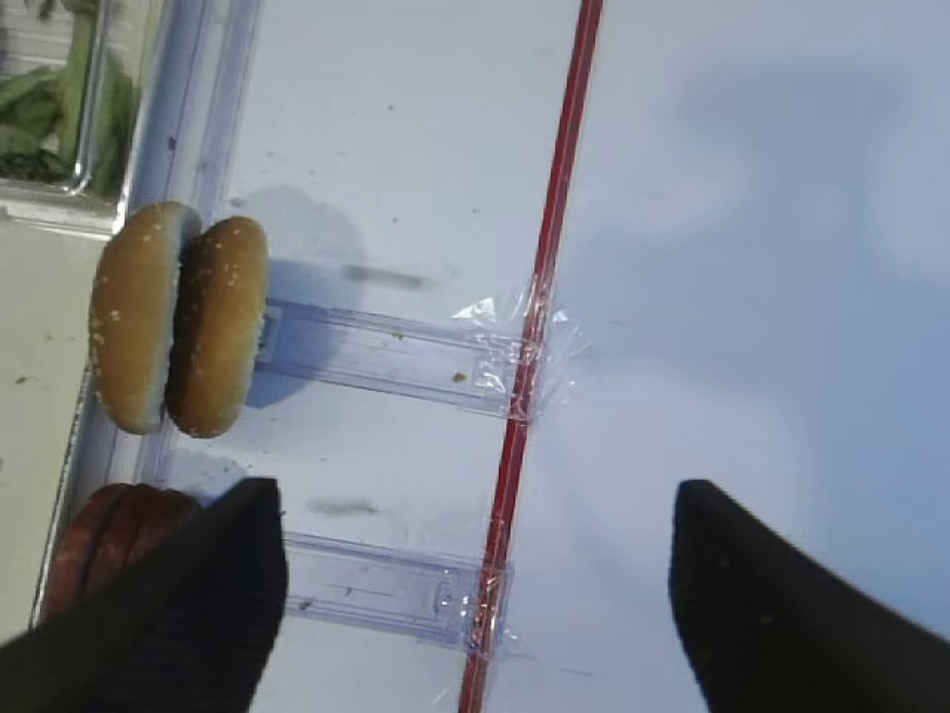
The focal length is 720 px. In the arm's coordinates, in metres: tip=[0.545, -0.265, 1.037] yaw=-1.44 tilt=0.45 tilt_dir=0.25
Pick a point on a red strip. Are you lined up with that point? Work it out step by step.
Red strip: at (549, 241)
Spot straight below the gripper: (502, 436)
Offset right in the image ≈ 0.024 m
Offset up in the image ≈ 0.095 m
Image right, in the arm's axes = (cos(yaw), sin(yaw)) = (cos(-1.44), sin(-1.44)) = (0.130, -0.991)
Image up, in the arm's axes = (-sin(yaw), cos(yaw)) = (0.991, 0.130)
Move = offset right × image right + offset up × image up = 0.024 × (0.130, -0.991) + 0.095 × (0.991, 0.130) = (0.097, -0.011) m
Target = tip + move = (0.545, -0.265) + (0.097, -0.011) = (0.642, -0.276) m
Distance to move = √(0.097² + (-0.011)²) = 0.098 m
Lined up (within 0.02 m)? 0.098 ≥ 0.02, so no
